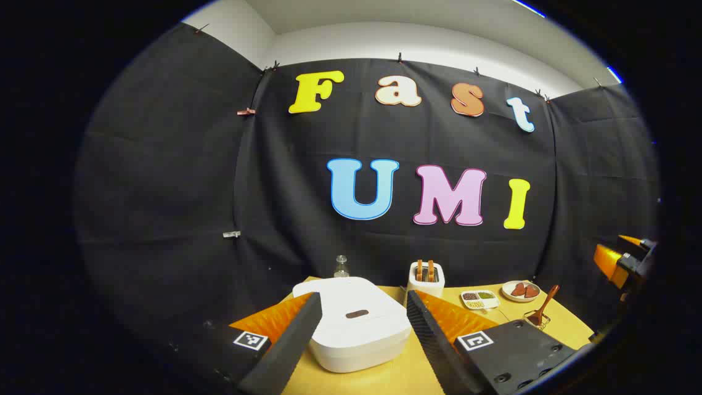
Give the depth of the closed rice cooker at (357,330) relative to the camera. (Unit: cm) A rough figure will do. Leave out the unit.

29

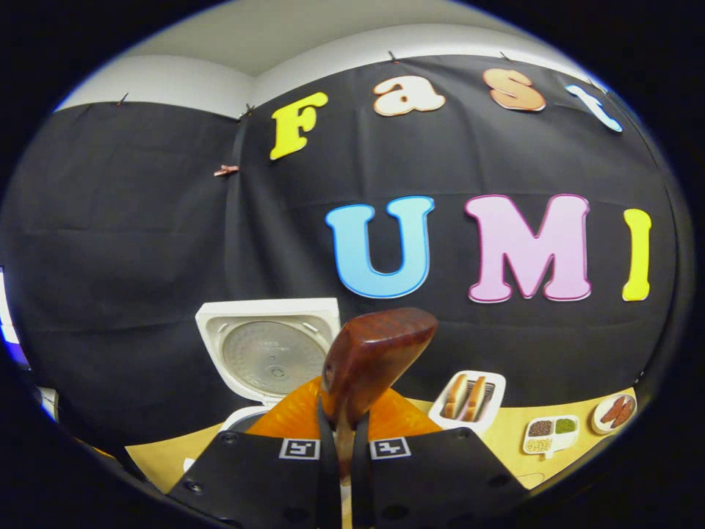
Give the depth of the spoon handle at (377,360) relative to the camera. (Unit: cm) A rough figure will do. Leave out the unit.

7

